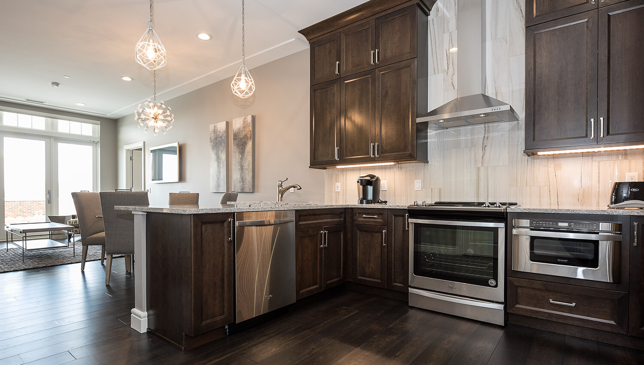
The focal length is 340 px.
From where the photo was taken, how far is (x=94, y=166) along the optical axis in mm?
8273

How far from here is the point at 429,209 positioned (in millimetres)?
2863

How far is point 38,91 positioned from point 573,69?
8194 millimetres

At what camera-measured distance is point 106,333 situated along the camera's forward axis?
236cm

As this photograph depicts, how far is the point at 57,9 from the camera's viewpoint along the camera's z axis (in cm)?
354

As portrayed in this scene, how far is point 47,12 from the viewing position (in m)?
3.61

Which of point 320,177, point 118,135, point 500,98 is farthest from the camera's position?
point 118,135

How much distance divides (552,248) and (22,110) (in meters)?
9.44

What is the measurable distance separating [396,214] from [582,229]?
1353mm

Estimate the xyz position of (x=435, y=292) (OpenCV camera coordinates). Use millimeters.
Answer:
(952, 916, 2840)

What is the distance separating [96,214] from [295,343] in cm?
327

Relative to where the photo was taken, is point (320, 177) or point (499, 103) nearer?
point (499, 103)

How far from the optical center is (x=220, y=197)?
555 cm

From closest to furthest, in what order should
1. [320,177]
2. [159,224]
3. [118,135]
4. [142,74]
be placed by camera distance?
[159,224], [320,177], [142,74], [118,135]

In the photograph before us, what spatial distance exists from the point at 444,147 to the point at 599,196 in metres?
1.27

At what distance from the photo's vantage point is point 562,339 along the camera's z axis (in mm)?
2299

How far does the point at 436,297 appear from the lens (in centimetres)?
282

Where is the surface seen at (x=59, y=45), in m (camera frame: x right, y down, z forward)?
(-3.42, -1.78, 4.42)

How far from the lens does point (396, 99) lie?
3318 mm

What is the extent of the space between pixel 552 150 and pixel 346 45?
223 cm

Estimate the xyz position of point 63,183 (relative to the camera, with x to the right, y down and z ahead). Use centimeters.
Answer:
(-589, 1, 775)

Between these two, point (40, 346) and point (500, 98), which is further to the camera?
point (500, 98)

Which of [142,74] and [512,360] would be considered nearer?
[512,360]
